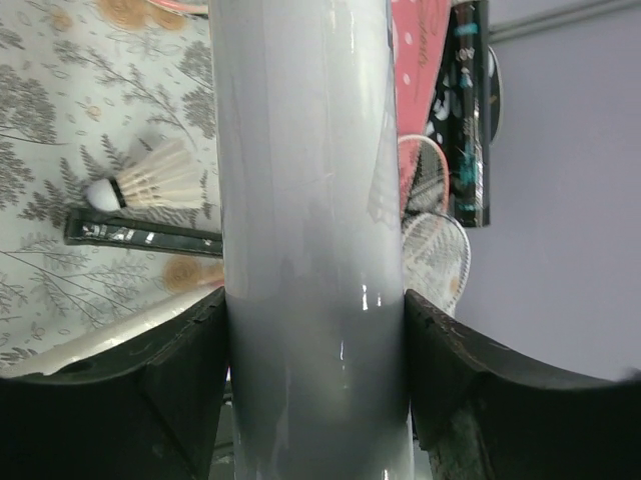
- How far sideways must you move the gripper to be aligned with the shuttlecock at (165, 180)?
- left: 12.6 centimetres
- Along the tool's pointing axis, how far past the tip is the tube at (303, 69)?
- ~2.4 centimetres
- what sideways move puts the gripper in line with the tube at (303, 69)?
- left: 0.3 centimetres
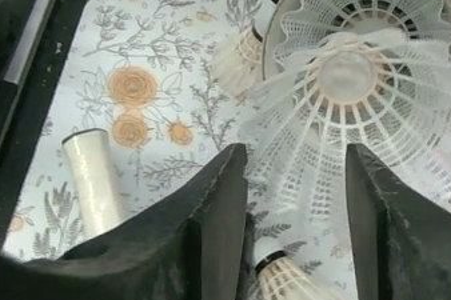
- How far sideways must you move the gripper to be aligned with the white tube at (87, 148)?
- left: 13.6 centimetres
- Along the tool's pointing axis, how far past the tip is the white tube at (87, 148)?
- ~11.0 centimetres
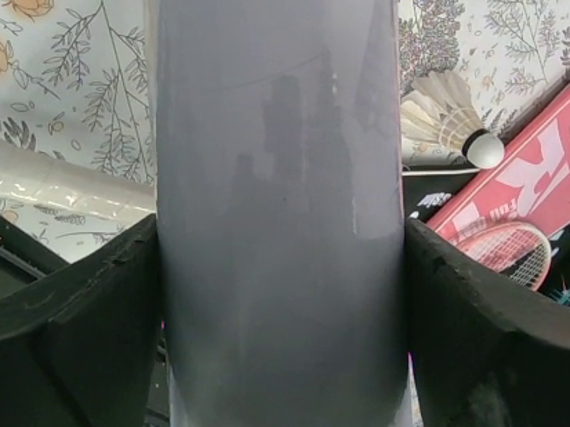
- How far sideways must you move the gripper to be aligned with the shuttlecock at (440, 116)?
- right: 11.7 centimetres
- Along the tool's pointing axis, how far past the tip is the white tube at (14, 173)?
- ~8.1 centimetres
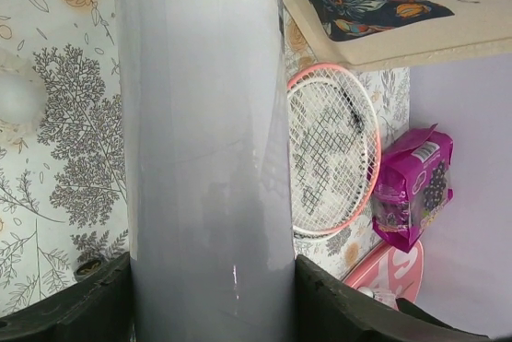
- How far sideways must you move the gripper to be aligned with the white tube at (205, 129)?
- left: 0.2 centimetres
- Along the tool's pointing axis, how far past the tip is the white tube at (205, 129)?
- ~0.6 centimetres
